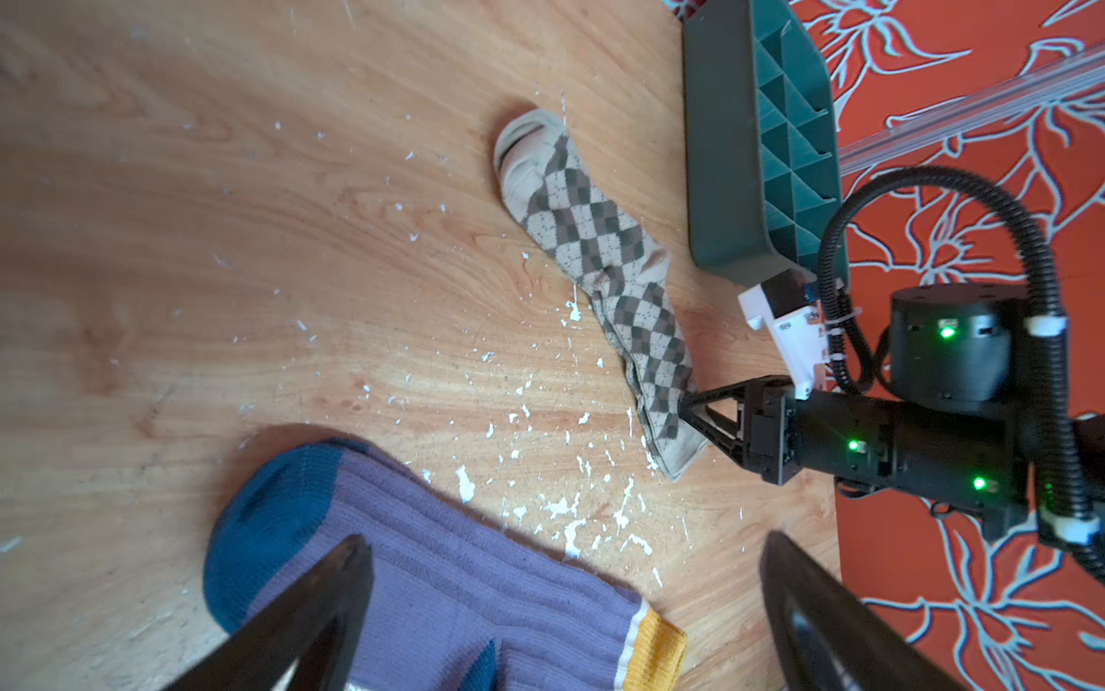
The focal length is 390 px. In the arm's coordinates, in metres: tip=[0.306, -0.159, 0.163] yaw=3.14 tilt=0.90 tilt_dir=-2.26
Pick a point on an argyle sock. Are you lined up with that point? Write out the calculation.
Argyle sock: pixel (600, 246)
Going straight down, the gripper lands at: (390, 483)
Error right in the picture ≈ 0.148 m
Error up in the picture ≈ 0.154 m
Picture right, in the arm's axes = (cos(yaw), sin(yaw)) = (cos(3.14), sin(3.14)) = (-1.000, 0.002)
Picture up, in the arm's axes = (-sin(yaw), cos(yaw)) = (-0.002, -1.000)
Move = error right * picture right + error up * picture up = 0.148 * (-1.000, 0.002) + 0.154 * (-0.002, -1.000) = (-0.148, -0.154) m
New position = tip + move = (0.306, -0.159) + (-0.148, -0.154) = (0.158, -0.313) m
Distance to move = sqrt((-0.148)^2 + (-0.154)^2) = 0.214 m
Lined up (within 0.02 m)? 0.214 >= 0.02, so no
